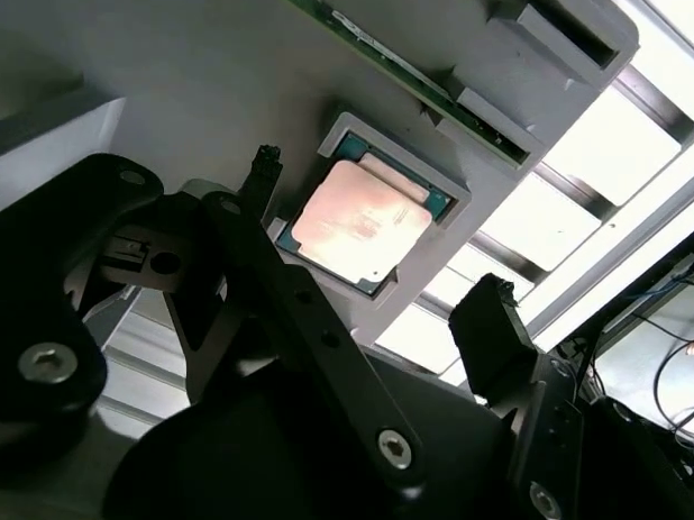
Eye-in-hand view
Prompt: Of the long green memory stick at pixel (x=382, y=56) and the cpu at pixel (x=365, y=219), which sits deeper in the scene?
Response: cpu

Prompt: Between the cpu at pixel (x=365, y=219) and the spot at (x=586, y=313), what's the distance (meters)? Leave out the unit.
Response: 0.128

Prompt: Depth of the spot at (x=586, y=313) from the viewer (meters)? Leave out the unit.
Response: 0.216

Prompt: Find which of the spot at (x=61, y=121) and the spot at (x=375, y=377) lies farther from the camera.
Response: spot at (x=61, y=121)

